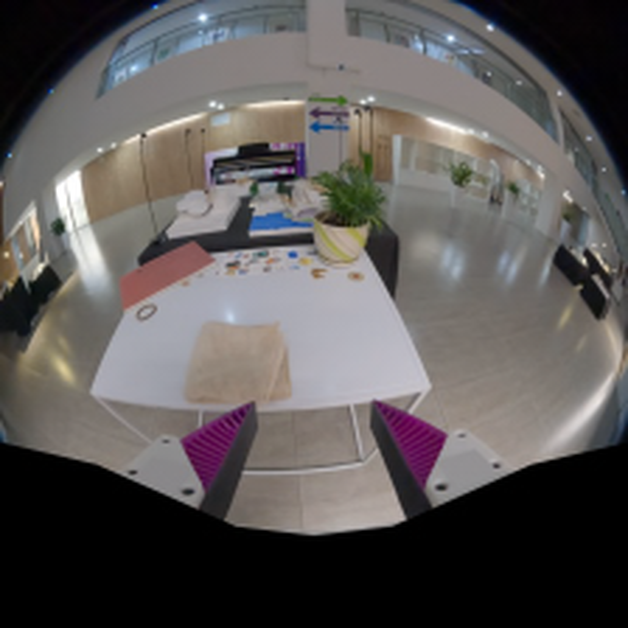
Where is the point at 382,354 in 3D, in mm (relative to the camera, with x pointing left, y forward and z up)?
(-151, 522, -92)

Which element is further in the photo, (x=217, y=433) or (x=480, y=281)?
(x=480, y=281)

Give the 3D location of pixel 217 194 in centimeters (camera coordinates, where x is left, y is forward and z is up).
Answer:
(53.8, 117.2, 65.6)

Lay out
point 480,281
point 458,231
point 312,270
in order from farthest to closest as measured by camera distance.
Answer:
point 458,231
point 480,281
point 312,270

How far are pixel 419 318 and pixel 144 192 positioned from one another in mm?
6714

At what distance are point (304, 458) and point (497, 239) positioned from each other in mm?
4494

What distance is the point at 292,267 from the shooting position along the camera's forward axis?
77.1 cm

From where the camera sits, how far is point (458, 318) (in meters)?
1.79

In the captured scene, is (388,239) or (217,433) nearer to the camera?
(217,433)

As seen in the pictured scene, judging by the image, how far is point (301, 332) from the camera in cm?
56.9

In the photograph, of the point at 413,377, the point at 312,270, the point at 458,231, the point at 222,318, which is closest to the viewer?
the point at 413,377

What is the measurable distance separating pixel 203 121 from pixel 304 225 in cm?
557.8

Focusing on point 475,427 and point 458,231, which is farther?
point 458,231

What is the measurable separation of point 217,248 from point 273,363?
0.71 meters

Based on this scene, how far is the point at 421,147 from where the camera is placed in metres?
4.60

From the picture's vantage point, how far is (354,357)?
1.695 ft

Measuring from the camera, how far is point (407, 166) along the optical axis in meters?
4.95

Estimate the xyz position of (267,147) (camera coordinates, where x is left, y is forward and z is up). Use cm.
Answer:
(74.1, 319.7, 263.8)

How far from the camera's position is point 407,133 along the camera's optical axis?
4492mm

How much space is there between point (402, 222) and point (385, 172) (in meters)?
2.96

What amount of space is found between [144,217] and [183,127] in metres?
2.43

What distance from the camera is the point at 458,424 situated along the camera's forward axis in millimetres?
1129

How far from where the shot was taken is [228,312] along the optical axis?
615 mm
